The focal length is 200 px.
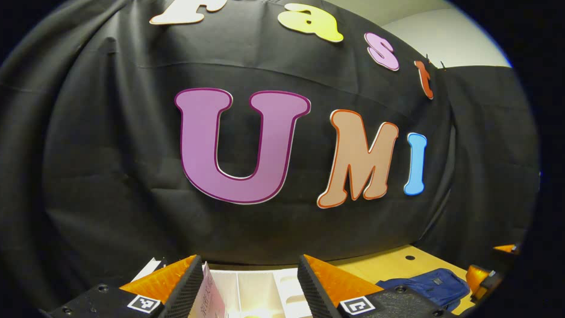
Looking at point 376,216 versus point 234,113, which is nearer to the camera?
point 234,113

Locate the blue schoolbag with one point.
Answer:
[432, 286]

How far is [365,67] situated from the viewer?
0.552 meters

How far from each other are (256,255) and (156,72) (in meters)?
0.719

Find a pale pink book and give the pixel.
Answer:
(208, 310)

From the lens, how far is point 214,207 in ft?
1.547

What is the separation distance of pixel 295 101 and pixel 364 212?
48.9 centimetres

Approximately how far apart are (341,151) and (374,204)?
29.6 centimetres

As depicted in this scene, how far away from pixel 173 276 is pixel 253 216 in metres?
0.429

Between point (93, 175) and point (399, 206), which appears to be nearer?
point (93, 175)

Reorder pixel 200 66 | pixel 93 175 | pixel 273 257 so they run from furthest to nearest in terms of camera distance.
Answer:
pixel 273 257 > pixel 200 66 > pixel 93 175

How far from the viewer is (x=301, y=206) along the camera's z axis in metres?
0.523

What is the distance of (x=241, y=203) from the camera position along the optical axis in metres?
0.471

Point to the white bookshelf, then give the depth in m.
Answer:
[290, 313], 0.242 m

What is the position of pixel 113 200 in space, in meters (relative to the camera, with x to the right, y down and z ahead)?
(-0.426, 0.113, 0.340)

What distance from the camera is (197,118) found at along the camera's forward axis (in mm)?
427

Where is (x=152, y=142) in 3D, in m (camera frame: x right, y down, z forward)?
(-0.324, -0.053, 0.405)

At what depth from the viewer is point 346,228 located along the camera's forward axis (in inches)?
23.97

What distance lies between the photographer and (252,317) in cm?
32.7

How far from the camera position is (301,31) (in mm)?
505
